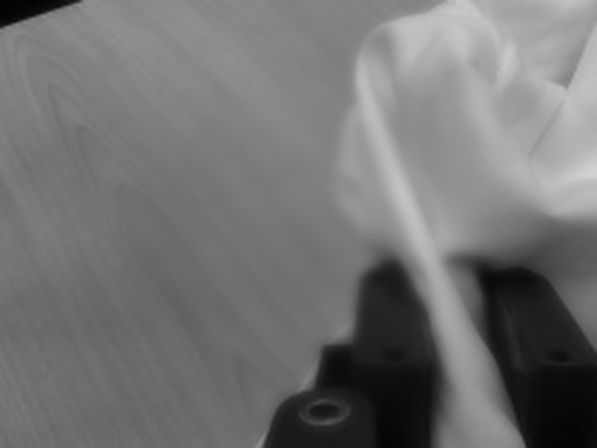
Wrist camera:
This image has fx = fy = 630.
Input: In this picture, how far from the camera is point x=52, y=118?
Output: 380 mm
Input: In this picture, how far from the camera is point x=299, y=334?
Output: 262 mm
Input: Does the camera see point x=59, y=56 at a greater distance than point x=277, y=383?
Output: yes
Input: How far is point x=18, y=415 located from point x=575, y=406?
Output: 234 mm
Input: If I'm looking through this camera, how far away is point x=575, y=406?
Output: 70 mm
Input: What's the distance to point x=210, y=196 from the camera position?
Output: 324 mm
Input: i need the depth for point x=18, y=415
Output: 251 mm
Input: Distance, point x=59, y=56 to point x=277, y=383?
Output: 280 mm
